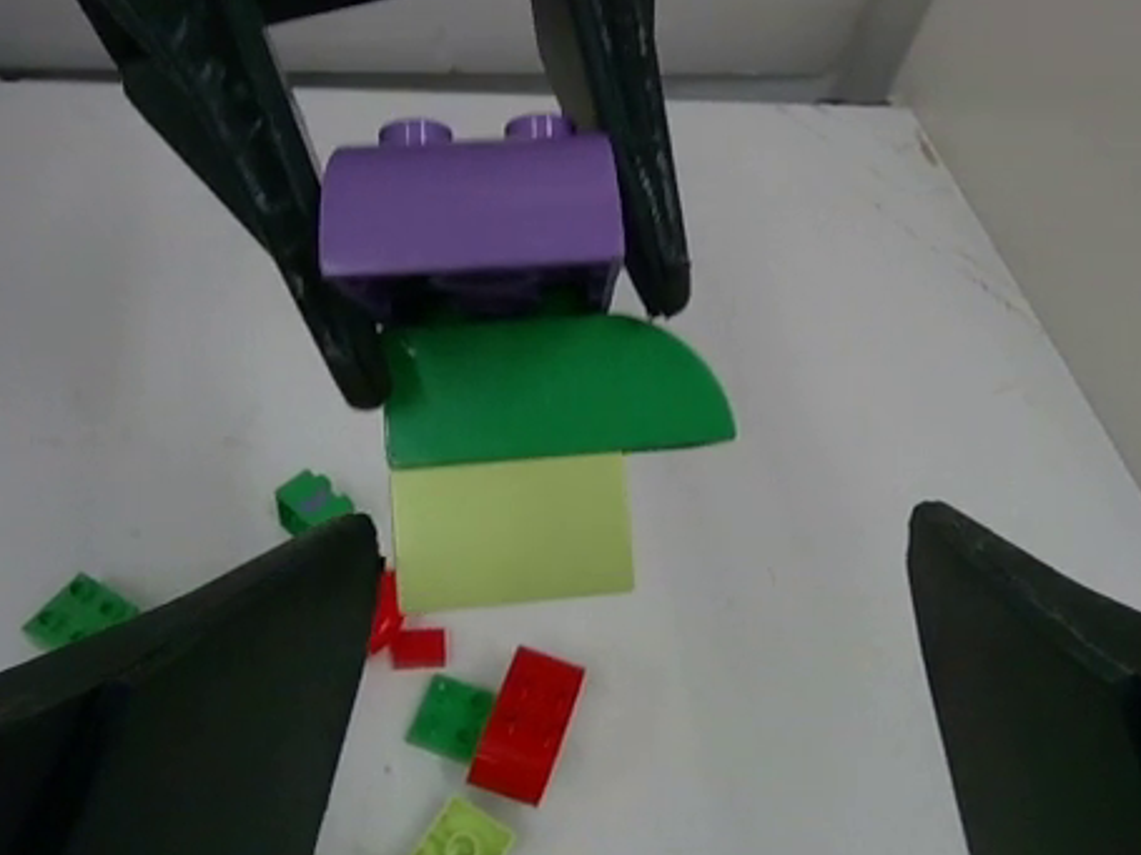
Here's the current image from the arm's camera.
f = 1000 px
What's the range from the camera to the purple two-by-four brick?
about 10.7 cm
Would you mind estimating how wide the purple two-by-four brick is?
about 3.2 cm
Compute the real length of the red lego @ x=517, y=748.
about 5.7 cm
